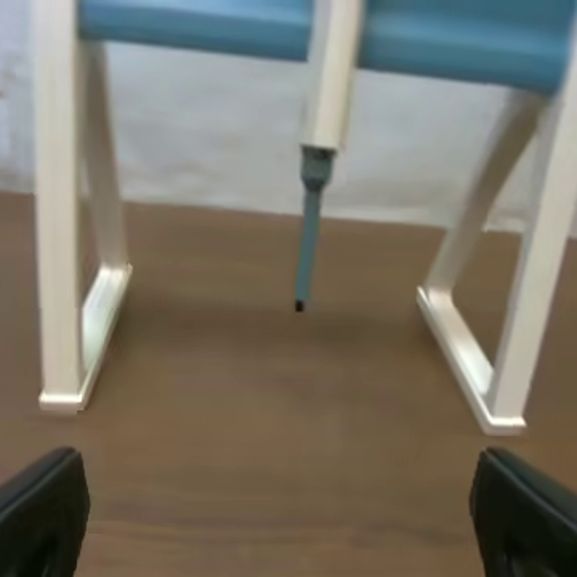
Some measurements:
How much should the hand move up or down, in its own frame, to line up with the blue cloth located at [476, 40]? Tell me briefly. Move 6.3 cm up.
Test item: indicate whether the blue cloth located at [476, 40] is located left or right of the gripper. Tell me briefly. Right!
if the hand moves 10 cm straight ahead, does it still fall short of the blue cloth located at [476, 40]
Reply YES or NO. YES
